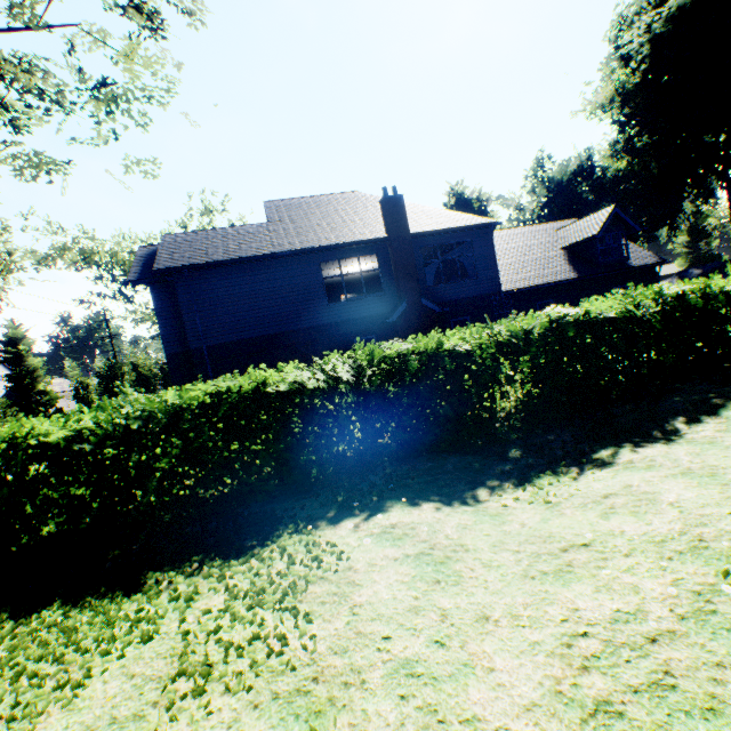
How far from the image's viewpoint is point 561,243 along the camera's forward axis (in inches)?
877

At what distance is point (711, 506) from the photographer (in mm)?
4219

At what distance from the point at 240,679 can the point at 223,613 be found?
3.34 ft

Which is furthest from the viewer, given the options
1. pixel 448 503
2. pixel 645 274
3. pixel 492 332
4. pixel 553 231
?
pixel 553 231

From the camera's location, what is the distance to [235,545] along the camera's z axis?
5215 mm

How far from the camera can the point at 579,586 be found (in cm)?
353

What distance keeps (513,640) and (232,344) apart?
49.5ft

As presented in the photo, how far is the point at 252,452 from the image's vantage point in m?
7.09

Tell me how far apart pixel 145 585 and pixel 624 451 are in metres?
7.52

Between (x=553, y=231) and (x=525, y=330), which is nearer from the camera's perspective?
(x=525, y=330)

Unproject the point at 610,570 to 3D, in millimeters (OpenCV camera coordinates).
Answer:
(2456, 2055, 3664)

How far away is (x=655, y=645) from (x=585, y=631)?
1.53ft

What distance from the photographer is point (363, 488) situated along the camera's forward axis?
6.40 meters

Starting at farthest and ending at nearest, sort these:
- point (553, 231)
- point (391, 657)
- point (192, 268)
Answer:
point (553, 231) > point (192, 268) > point (391, 657)

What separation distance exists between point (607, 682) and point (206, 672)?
3.16m

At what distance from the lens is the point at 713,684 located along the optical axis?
2.49 meters

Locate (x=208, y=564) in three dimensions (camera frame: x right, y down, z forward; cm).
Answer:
(-210, 266, 488)

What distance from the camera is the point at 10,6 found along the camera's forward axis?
6707 mm

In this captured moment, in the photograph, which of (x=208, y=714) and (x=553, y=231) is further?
(x=553, y=231)

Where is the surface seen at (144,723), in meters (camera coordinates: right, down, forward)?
(-1.71, 2.77, 2.83)

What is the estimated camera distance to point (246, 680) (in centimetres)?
303

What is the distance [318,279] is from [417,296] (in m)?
4.69

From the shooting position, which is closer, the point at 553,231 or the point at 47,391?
the point at 553,231
